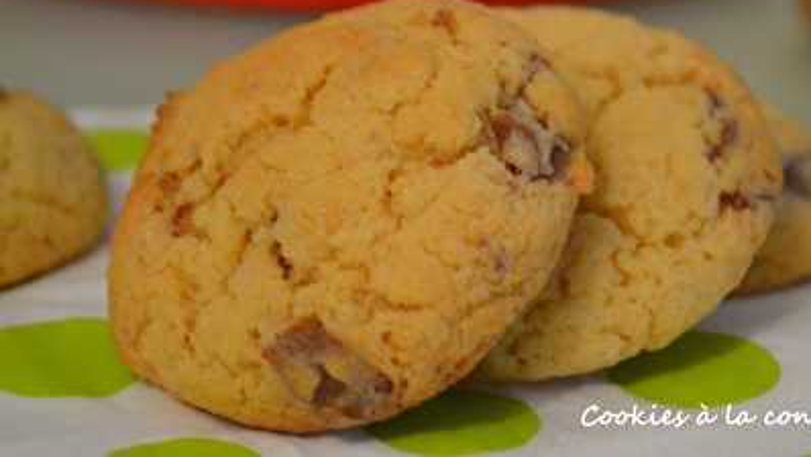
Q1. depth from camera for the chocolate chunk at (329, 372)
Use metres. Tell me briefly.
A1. Looks like 0.326 m.

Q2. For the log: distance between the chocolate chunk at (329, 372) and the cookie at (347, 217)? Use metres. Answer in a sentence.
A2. That's roughly 0.021 m.

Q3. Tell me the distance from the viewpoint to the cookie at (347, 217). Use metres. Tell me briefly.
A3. Close to 0.328 m.

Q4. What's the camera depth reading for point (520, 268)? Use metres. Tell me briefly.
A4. Somewhere near 0.326 m.

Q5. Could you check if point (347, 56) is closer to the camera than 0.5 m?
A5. yes

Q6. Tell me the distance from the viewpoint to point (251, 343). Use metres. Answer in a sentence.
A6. It's about 0.330 m away.

